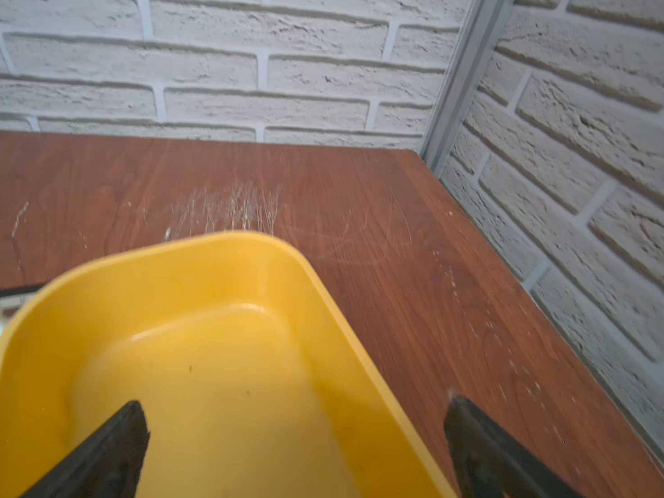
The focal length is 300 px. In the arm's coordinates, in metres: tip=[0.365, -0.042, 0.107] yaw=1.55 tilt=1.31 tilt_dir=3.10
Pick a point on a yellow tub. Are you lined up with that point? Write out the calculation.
Yellow tub: at (203, 326)
Where the gripper would land if it went straight down: (278, 494)
Gap right in the picture ≈ -0.059 m
Gap up in the picture ≈ 0.094 m
Picture right, in the arm's axes = (cos(yaw), sin(yaw)) = (cos(1.55), sin(1.55)) = (0.021, 1.000)
Picture up, in the arm's axes = (-sin(yaw), cos(yaw)) = (-1.000, 0.021)
Move = gap right × picture right + gap up × picture up = -0.059 × (0.021, 1.000) + 0.094 × (-1.000, 0.021) = (-0.095, -0.057) m
Target = tip + move = (0.365, -0.042) + (-0.095, -0.057) = (0.270, -0.099) m
Length of the move = √((-0.095)² + (-0.057)²) = 0.111 m
Lined up (within 0.02 m)? 0.111 ≥ 0.02, so no
